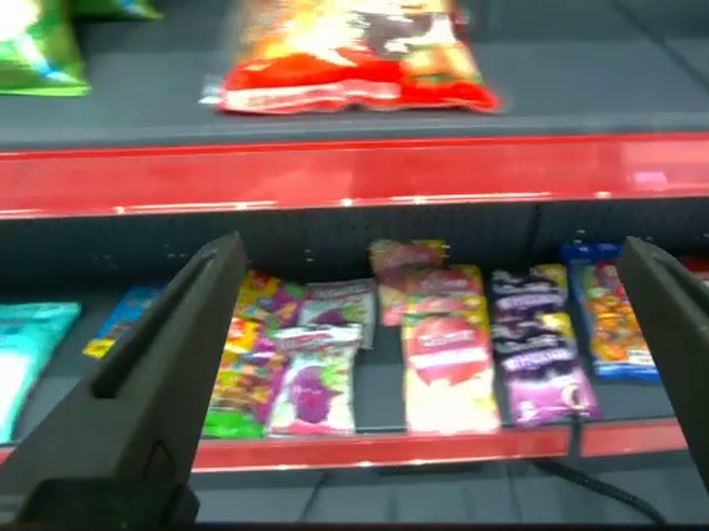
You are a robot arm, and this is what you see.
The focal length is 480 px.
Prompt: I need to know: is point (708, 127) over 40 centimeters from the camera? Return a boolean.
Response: False

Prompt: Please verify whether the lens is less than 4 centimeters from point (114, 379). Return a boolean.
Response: False

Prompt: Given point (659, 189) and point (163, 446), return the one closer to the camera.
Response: point (163, 446)

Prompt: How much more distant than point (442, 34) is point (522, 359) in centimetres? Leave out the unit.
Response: 33.2

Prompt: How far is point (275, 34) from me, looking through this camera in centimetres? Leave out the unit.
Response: 31.9

